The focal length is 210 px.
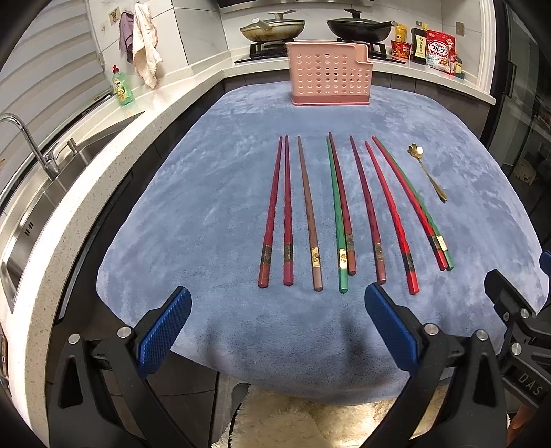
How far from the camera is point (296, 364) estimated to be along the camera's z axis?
13.7 cm

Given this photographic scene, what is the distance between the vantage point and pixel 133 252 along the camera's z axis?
0.22 metres

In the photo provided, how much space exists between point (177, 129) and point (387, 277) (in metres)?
0.54

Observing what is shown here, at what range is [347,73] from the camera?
0.35m

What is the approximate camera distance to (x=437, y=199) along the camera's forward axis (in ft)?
0.71

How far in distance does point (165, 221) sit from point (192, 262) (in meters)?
0.08

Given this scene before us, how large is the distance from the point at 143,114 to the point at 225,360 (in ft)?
1.89

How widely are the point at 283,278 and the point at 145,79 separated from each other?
1.02 metres

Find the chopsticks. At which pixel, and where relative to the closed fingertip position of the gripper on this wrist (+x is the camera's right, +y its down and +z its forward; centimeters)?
(339, 210), offset (6.7, -4.8, 8.6)

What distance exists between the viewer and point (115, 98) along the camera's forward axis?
68.2cm

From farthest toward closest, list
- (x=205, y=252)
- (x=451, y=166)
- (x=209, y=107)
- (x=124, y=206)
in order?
1. (x=209, y=107)
2. (x=124, y=206)
3. (x=451, y=166)
4. (x=205, y=252)

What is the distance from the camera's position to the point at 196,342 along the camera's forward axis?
0.15 m

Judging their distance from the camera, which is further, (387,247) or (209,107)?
(209,107)

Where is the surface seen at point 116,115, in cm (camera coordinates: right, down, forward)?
(-64.4, -43.5, 58.7)

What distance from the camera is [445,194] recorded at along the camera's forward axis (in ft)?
0.71

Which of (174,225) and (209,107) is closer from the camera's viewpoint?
(174,225)

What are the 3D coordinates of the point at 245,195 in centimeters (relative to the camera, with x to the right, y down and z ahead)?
(-3.8, -3.4, 25.2)

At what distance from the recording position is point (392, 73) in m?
0.58
